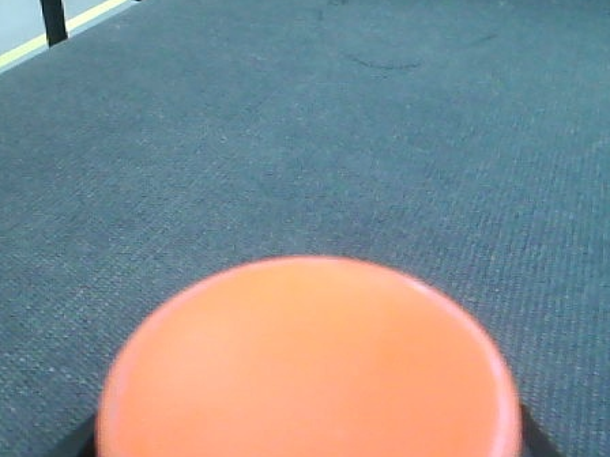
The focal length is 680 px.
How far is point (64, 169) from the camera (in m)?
0.271
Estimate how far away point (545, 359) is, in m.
0.190
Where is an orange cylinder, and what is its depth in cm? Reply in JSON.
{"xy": [308, 418], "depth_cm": 7.0}
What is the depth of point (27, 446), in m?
0.169
